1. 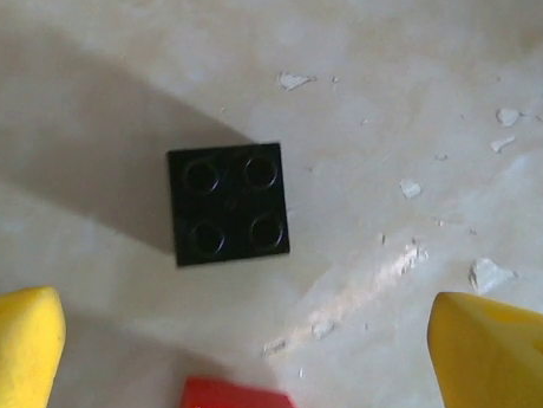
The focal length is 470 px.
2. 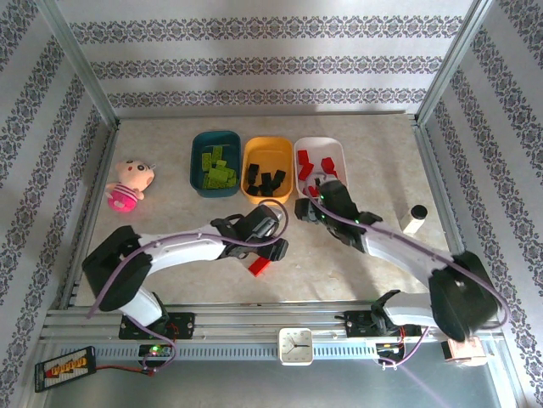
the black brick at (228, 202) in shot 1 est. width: 3.1cm
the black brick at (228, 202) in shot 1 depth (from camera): 12.5cm
